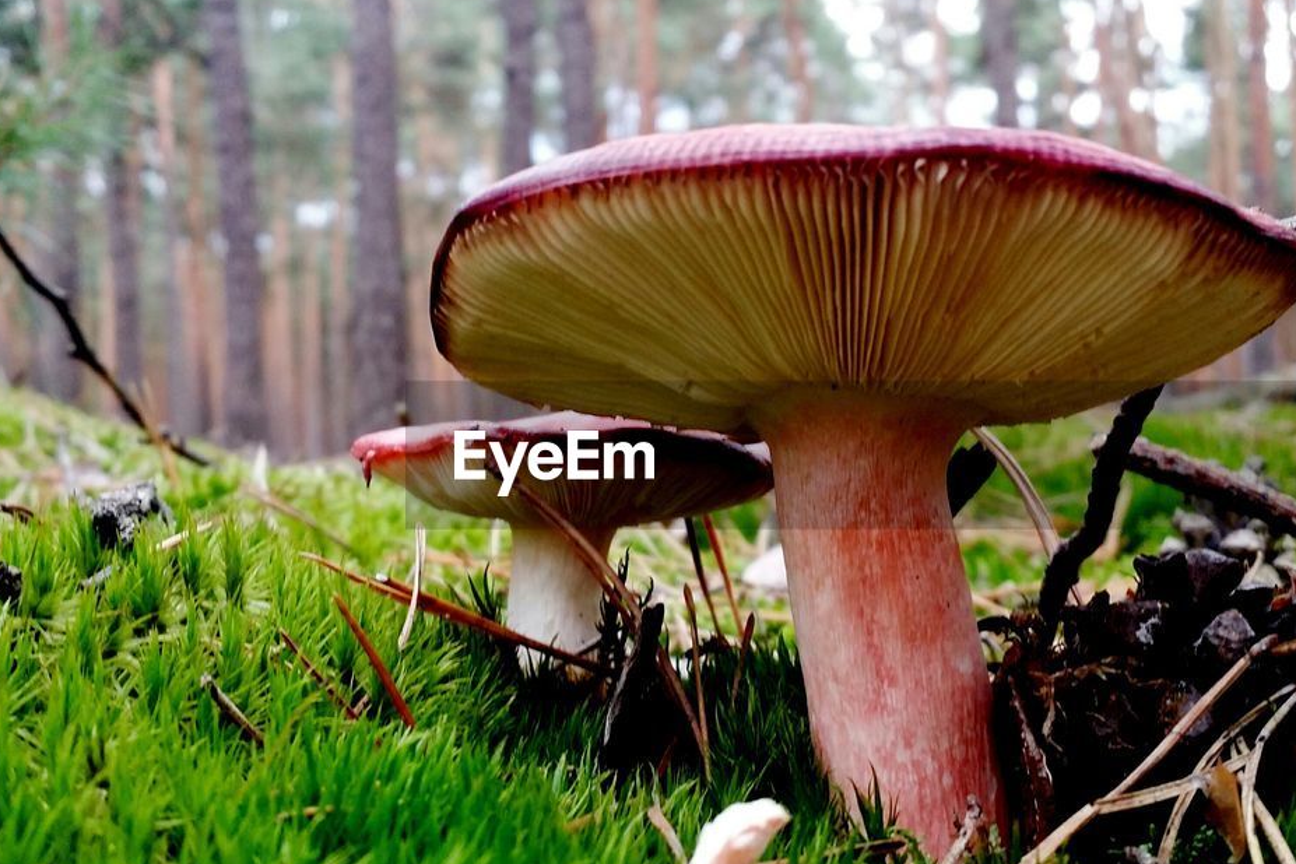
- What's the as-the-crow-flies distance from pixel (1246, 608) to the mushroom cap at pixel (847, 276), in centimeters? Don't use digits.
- seven centimetres
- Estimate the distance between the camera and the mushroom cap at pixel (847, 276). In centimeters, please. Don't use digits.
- sixteen centimetres
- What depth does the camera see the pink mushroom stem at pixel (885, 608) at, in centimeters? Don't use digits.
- nineteen centimetres
